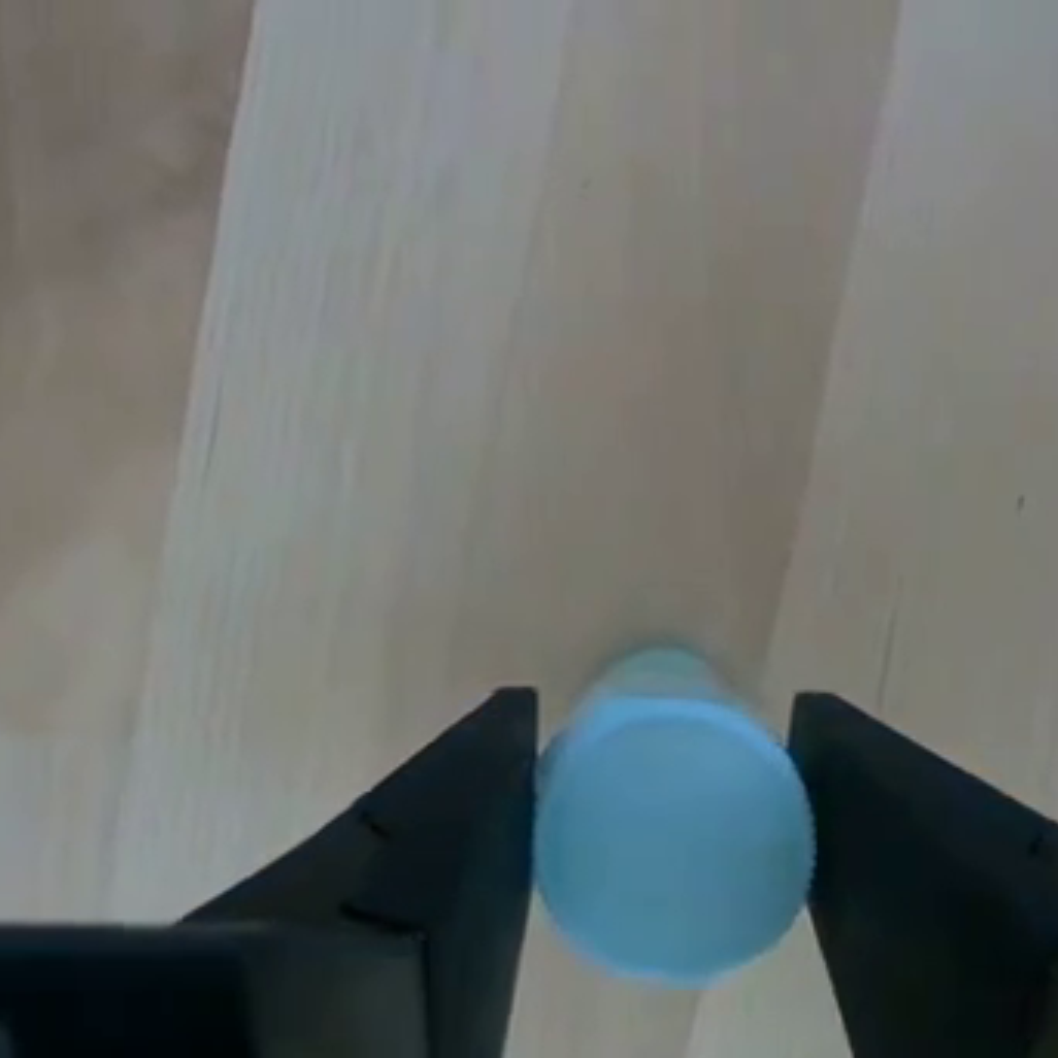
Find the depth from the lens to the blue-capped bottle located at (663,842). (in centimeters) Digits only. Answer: 9.0
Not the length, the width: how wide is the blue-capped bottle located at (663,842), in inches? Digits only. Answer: 1.0
